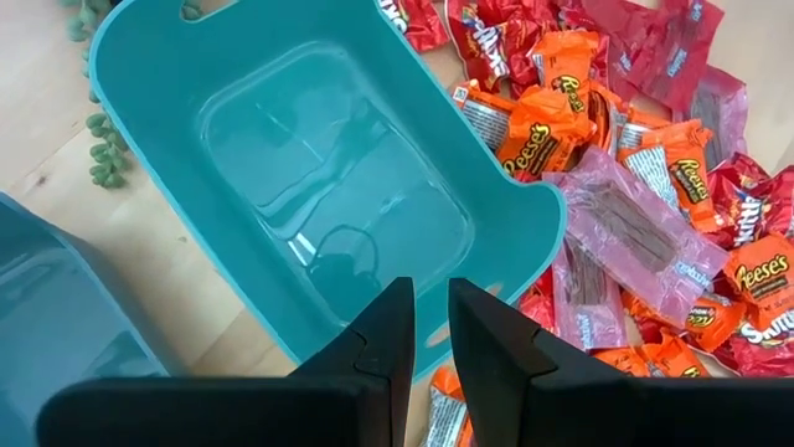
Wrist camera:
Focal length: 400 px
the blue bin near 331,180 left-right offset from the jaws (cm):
left by 5.4
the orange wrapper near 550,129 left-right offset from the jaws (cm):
right by 8.2
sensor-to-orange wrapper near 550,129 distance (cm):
24.7
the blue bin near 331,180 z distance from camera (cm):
25.2
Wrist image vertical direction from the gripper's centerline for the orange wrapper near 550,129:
up
